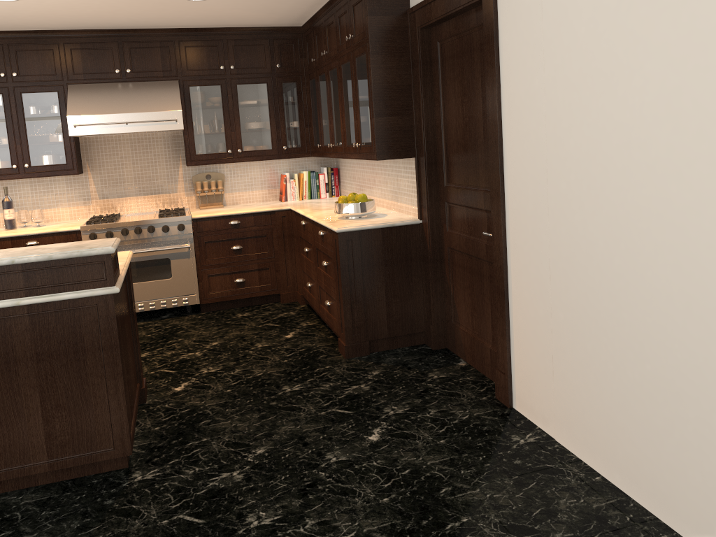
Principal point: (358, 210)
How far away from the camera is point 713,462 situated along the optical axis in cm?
206

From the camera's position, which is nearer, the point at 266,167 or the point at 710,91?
the point at 710,91

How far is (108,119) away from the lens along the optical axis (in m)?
5.24

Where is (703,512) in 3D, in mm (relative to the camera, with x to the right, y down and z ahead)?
(1190, 1040, 2125)

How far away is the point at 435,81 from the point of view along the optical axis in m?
4.06

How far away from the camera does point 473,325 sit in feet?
12.9

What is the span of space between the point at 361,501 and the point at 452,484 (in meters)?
0.40

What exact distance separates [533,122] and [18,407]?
8.76ft

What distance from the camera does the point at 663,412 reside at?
2260 millimetres

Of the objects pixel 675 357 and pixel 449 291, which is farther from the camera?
pixel 449 291

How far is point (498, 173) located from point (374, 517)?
1.73m

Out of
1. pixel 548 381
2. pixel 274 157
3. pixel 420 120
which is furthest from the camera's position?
pixel 274 157

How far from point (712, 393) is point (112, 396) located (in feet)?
8.06

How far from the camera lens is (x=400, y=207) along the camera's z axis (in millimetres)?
4712

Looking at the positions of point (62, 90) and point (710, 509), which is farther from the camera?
point (62, 90)

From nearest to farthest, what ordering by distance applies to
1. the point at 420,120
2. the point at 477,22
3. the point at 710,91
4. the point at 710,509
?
1. the point at 710,91
2. the point at 710,509
3. the point at 477,22
4. the point at 420,120

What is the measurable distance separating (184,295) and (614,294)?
407cm

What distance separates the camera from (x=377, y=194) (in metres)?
5.22

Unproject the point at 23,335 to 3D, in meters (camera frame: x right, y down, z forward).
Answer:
(-1.48, 0.56, 2.73)

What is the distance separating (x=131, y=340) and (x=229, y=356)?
3.30 feet

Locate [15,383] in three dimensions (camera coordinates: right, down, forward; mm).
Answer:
(-1521, 769, 2738)

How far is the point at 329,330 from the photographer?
490 centimetres

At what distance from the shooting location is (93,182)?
5804 millimetres
